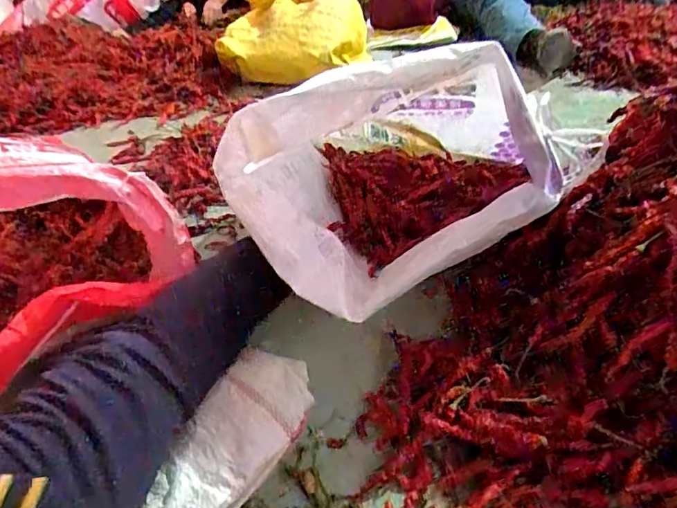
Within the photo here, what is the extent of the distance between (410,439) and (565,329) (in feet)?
0.666

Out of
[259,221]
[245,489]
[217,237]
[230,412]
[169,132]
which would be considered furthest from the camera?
[169,132]

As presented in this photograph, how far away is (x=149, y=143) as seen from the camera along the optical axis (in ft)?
4.373

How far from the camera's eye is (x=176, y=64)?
1.802 meters

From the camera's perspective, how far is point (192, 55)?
172.6 centimetres

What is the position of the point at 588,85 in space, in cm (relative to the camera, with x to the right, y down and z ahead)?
(63.1, -42.5, 129.2)

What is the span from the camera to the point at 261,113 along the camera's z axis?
0.572 metres

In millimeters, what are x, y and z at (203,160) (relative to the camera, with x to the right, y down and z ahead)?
(-285, -197, 1084)

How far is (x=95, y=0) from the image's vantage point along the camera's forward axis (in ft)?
6.620

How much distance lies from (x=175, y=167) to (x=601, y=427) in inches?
35.41

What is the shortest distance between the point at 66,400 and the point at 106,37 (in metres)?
1.676

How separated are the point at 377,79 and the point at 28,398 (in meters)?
0.459

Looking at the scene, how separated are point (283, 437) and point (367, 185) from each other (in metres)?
0.469

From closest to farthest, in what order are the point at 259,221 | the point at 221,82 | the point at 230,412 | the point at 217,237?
the point at 230,412 < the point at 259,221 < the point at 217,237 < the point at 221,82

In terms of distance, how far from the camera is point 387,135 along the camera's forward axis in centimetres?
98.1

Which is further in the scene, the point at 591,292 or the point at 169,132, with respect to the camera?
the point at 169,132

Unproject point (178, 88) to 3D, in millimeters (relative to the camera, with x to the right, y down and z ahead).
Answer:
(-491, -508, 1576)

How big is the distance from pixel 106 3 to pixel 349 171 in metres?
1.803

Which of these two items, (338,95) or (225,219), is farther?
(225,219)

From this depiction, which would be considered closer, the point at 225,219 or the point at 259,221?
the point at 259,221

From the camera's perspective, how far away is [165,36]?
1725mm

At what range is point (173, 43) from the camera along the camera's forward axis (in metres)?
1.744

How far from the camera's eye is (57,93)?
1.640m
